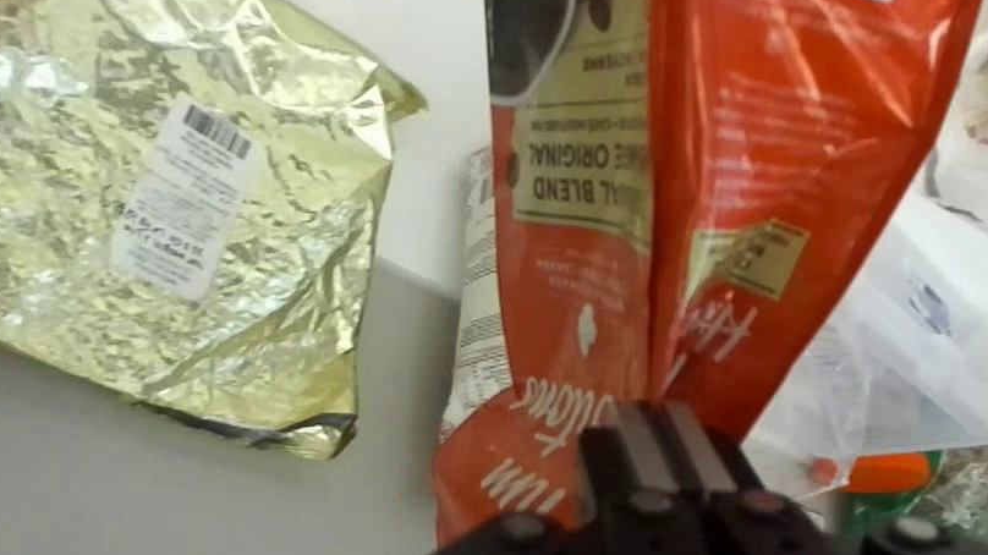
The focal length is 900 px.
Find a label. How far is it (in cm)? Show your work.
Location: (182, 202)
Edge pixels: (151, 283), (219, 113)
Apparent size = √((219 − 151)² + (283 − 113)²) = 183 px
True size ≈ 11.0 cm
Depth = focal length × true size / apparent size = 900 × 11.0 / 183 = 54.1 cm
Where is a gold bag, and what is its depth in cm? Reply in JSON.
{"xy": [53, 188], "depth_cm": 46.4}
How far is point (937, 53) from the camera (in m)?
0.15
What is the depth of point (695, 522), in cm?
12.5
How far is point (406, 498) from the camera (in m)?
0.62
